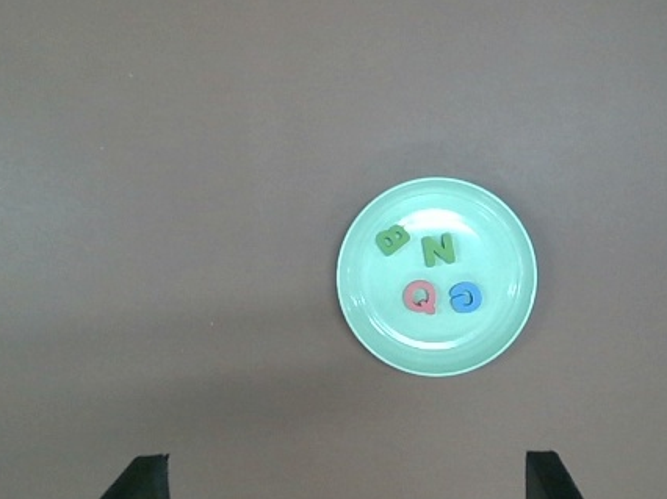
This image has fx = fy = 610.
Estimate depth: the point at x=370, y=235. Give it in m. 0.613 meters
What depth does the camera see the point at x=205, y=66 at (m)? 0.634 meters
How far from the camera would you say the point at x=567, y=247 is (m)? 0.601 meters
